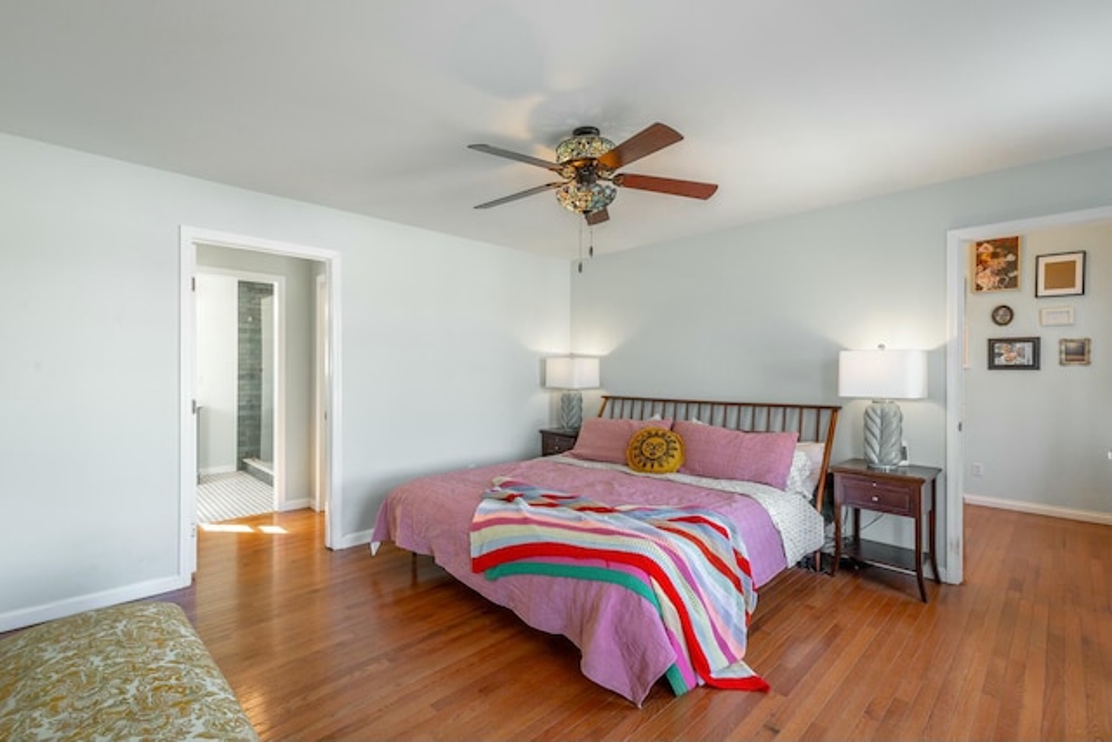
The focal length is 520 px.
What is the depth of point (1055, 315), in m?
4.609
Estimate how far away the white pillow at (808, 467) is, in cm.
347.8
